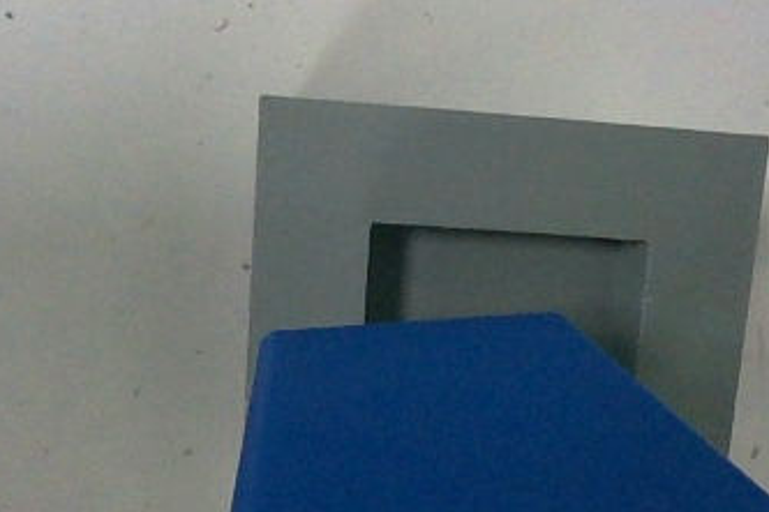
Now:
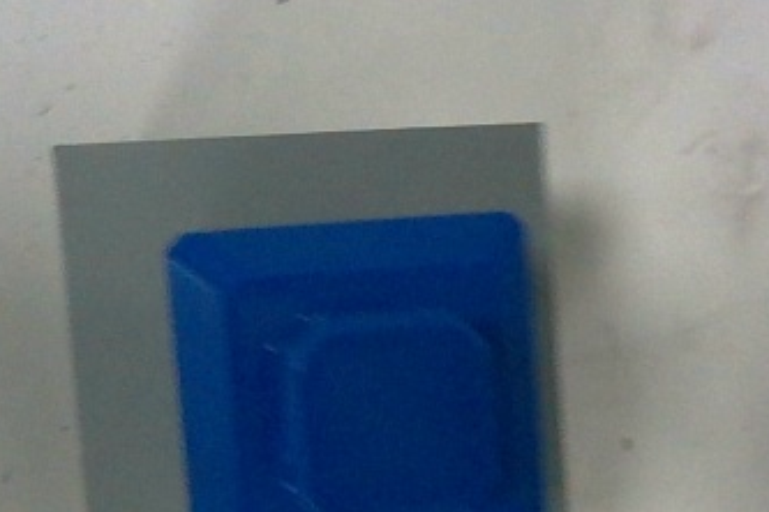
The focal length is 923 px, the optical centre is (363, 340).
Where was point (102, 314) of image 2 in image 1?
[285, 270]
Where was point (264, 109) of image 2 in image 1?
[446, 55]
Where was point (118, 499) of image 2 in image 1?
hidden
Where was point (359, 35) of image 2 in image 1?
out of view
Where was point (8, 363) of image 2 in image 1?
[154, 280]
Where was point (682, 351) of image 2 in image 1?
out of view
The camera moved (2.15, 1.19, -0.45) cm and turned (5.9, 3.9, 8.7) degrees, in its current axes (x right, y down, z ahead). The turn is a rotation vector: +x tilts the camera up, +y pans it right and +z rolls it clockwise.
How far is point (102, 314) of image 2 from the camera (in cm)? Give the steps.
Same point in image 1: (285, 270)
Lens distortion: small
Without the rotation = (285, 270) rotated by (-5.9, -3.9, -8.7) degrees = (219, 382)
Shift in x = 219 - 102 = 117 px
Pixels from centre = 219 - 363 = -144 px
Depth = (focal length * move right - pixels from centre * move ahead) / shift = (923 * 2.15 - (-144) * (-0.45)) / 117 = (1984.45 - 64.8) / 117 = 1919.65 / 117 = 16.4 cm
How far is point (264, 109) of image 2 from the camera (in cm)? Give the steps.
Same point in image 1: (446, 55)
Lens distortion: small
Without the rotation = (446, 55) rotated by (-5.9, -3.9, -8.7) degrees = (346, 152)
Shift in x = 346 - 264 = 82 px
Pixels from centre = 346 - 363 = -17 px
Depth = (focal length * move right - pixels from centre * move ahead) / shift = (923 * 2.15 - (-17) * (-0.45)) / 82 = (1984.45 - 7.65) / 82 = 1976.8 / 82 = 24.1 cm
